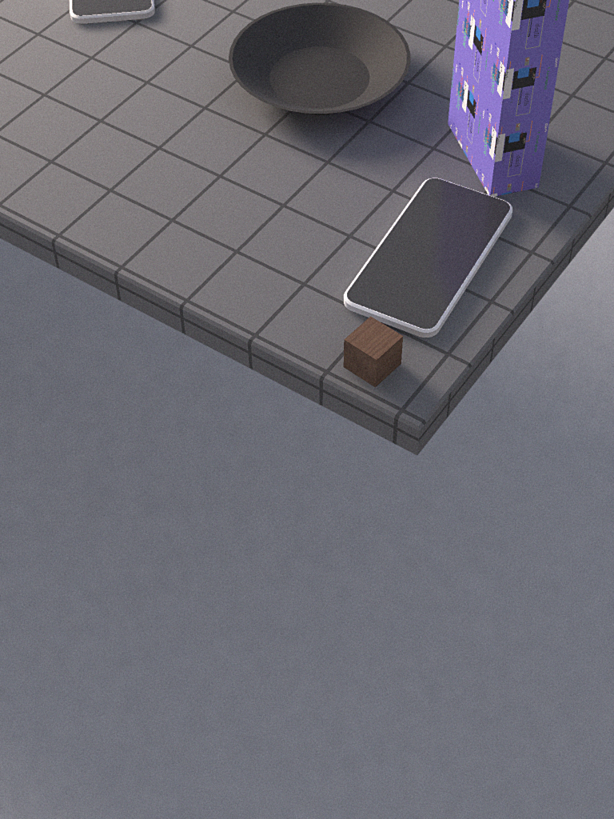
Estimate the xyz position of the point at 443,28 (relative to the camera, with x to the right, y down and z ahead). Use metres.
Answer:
(0.115, -0.322, 1.150)

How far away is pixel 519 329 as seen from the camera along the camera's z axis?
6.005 feet

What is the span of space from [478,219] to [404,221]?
0.176ft

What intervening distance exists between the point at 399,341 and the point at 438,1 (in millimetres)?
423

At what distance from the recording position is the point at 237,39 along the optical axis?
43.35 inches

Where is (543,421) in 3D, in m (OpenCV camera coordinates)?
(0.301, 0.015, 1.730)

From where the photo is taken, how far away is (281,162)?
104.2 cm

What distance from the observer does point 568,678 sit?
1499mm

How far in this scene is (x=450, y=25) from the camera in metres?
1.152

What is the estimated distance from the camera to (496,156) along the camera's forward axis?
983 millimetres

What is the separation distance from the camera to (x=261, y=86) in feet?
3.562

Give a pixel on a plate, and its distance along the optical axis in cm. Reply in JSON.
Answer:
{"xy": [319, 57], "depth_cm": 111.8}

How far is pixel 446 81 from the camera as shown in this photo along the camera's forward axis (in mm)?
1104

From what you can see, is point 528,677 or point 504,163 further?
point 528,677

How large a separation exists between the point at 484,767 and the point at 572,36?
0.751m

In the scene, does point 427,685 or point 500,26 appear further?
point 427,685

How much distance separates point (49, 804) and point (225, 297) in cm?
70.3

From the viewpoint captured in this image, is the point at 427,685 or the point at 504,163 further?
the point at 427,685
